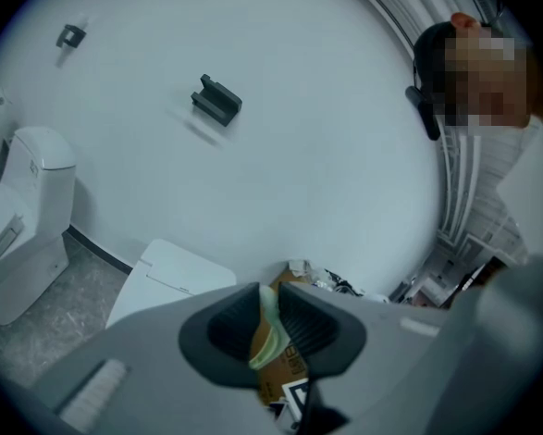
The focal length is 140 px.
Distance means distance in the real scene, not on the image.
Between the point at (226, 270) and the point at (232, 249), how far is it? Don't use digits.
Thirteen centimetres.
The point at (232, 249) is further than the point at (156, 174) by how much? Don't use digits.
Twenty-four centimetres.
Tell me the distance from the camera to the point at (226, 270). Don't use digits.
Sixty-one centimetres.
Depth-wise, which is further back, the point at (240, 167) or the point at (155, 267)?
The point at (240, 167).
How long would a straight line from the point at (248, 116) to the point at (156, 174) be? Don't use digits.
Forty-five centimetres.
How far is the point at (248, 116) from where the picture was taken? Don't use digits.
Forty-seven centimetres.
I'm wondering how far the point at (155, 267) is from the point at (151, 124). Don't use digits.
Fifty-five centimetres.
